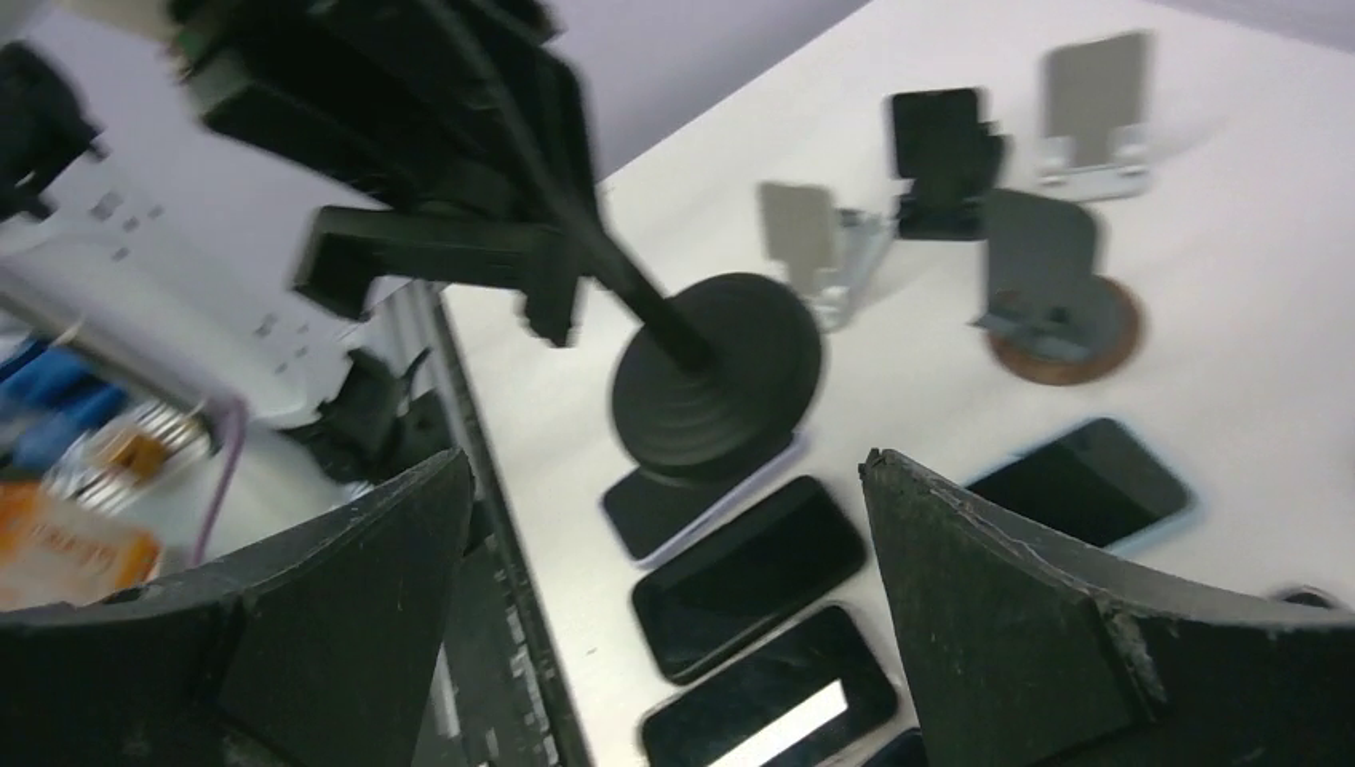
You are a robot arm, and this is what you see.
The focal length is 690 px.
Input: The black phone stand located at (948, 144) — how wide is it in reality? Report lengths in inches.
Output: 3.0 in
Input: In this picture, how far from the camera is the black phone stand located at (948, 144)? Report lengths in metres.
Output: 0.499 m
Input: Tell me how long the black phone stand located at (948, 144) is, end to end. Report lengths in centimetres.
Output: 11.1 cm
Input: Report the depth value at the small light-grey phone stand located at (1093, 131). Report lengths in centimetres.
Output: 48.9 cm
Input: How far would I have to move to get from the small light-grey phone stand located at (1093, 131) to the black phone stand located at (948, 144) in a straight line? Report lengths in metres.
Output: 0.101 m
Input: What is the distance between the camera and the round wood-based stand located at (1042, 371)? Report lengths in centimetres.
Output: 43.6 cm
